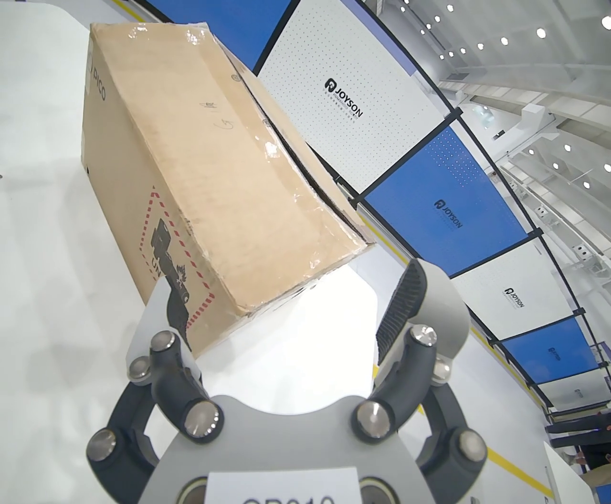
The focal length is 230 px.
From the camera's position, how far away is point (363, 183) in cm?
237.9

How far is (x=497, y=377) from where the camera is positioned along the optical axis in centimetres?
253.8

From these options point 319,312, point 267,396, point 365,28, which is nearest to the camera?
point 267,396

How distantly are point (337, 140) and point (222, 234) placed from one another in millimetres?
2321

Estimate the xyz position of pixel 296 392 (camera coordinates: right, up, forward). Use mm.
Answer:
(-1, -192, 318)

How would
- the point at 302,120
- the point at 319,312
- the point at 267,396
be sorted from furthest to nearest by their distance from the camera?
the point at 302,120 > the point at 319,312 > the point at 267,396

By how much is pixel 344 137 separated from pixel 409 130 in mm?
578

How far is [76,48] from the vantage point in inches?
15.33

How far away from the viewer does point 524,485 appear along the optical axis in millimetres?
1733

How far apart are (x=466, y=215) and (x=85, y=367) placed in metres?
2.856

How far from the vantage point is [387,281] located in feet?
6.753

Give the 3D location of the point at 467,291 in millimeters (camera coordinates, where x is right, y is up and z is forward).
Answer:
(2110, -463, 2768)

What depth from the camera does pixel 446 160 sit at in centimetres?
201.3

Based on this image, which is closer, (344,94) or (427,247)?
(344,94)

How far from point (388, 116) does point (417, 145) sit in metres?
0.375

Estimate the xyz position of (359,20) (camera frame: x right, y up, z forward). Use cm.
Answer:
(47.0, 177.3, 157.3)

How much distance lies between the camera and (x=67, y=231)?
9.74 inches

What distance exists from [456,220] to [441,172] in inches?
22.15

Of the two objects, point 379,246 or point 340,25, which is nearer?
point 340,25

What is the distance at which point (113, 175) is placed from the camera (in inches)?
9.05

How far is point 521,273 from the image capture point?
7.878 ft

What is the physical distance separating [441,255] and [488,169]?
1.023 meters

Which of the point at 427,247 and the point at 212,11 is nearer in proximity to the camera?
the point at 212,11
